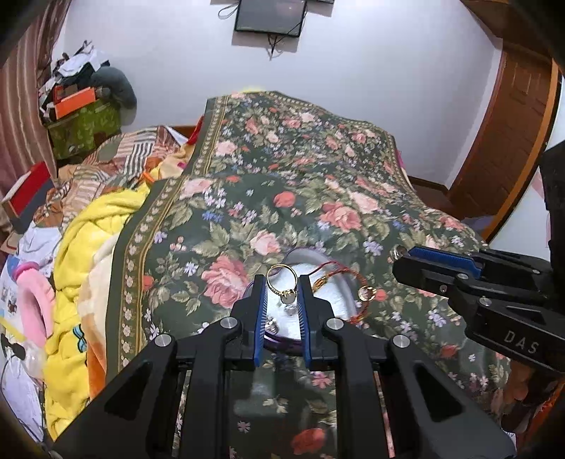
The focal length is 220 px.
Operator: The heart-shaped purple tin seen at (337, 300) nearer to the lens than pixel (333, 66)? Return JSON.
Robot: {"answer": true}
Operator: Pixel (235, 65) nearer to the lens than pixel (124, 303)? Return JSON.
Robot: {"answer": false}
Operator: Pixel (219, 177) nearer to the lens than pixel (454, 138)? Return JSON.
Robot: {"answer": true}
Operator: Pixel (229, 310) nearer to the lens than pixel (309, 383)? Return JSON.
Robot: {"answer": false}
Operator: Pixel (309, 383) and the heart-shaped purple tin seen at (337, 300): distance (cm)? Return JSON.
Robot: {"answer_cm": 8.1}
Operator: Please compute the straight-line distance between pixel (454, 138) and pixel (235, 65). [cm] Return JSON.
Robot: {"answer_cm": 206.9}
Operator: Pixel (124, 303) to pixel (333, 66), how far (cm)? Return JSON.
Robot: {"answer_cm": 158.9}
